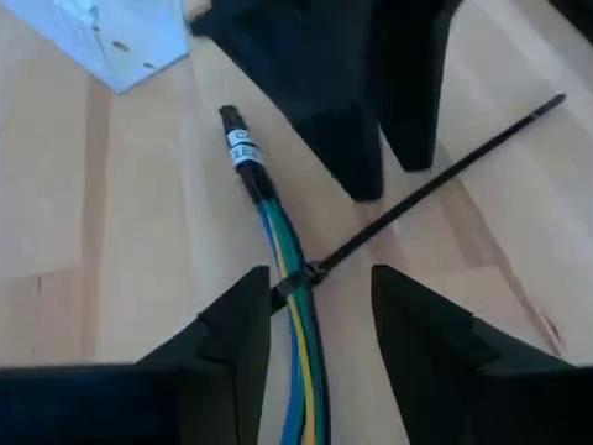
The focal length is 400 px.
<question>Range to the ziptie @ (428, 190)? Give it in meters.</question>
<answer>0.191 metres.</answer>
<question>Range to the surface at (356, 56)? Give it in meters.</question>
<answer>0.124 metres.</answer>
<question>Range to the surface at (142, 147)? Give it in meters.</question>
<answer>0.193 metres.</answer>
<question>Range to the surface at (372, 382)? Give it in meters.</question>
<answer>0.143 metres.</answer>
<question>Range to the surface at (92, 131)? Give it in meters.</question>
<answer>0.196 metres.</answer>
